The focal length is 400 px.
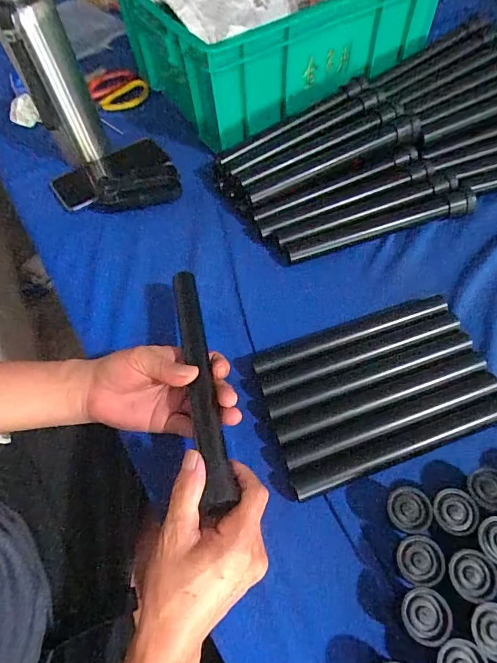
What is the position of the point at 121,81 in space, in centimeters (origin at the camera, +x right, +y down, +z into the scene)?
(-20.7, -40.6, 69.7)

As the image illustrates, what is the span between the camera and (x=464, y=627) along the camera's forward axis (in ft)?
0.877

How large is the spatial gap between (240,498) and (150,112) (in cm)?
60.3

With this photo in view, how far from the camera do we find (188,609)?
0.847 feet

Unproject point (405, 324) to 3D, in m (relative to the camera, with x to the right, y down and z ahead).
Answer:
(0.169, -0.006, 0.421)

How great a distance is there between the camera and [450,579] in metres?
0.284

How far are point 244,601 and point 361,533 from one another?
0.115 m

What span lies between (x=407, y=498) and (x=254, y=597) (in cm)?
15.4

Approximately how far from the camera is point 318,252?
49.1 centimetres

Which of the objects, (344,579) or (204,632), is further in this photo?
(344,579)

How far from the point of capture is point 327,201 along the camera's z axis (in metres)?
0.522

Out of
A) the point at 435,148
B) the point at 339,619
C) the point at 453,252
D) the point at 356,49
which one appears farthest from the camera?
the point at 356,49

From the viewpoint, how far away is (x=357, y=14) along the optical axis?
0.563 meters

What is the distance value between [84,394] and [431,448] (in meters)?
0.325

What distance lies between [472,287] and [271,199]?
266mm

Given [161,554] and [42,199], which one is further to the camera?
[42,199]

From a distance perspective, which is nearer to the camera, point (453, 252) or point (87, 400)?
point (87, 400)

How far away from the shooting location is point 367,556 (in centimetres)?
31.9

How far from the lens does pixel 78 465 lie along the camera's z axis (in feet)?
1.626

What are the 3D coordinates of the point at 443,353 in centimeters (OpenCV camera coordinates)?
(20.2, 2.5, 40.1)

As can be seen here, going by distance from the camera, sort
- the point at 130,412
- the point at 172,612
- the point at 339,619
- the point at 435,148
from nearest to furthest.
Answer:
the point at 172,612, the point at 339,619, the point at 130,412, the point at 435,148

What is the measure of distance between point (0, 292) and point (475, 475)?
4.636 feet

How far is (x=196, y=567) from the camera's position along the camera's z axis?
261mm
